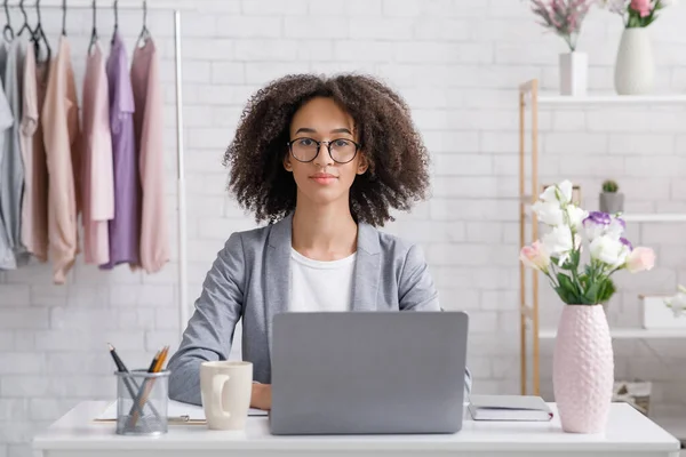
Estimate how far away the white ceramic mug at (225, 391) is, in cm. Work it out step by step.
Edges: (225, 360), (225, 430)
Actual span across the view ≈ 11.2 cm
Apparent span = 430 − 360 = 70 px
Focal length ≈ 1060 px
Depth = focal length × actual span / apparent span = 1060 × 11.2 / 70 = 169.6 cm
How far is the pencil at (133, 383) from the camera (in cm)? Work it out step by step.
Edges: (107, 343), (156, 417)
Actual span across the view ≈ 14.0 cm
Apparent span = √((156 − 107)² + (417 − 343)²) = 89 px
Depth = focal length × actual span / apparent span = 1060 × 14.0 / 89 = 166.7 cm
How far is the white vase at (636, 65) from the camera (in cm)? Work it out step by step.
Edges: (634, 27), (634, 94)
Actual span across the view ≈ 22.9 cm
Apparent span = 94 − 27 = 67 px
Depth = focal length × actual span / apparent span = 1060 × 22.9 / 67 = 362.3 cm
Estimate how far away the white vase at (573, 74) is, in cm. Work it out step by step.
Edges: (573, 51), (573, 96)
Actual span across the view ≈ 15.2 cm
Apparent span = 96 − 51 = 45 px
Depth = focal length × actual span / apparent span = 1060 × 15.2 / 45 = 358.0 cm
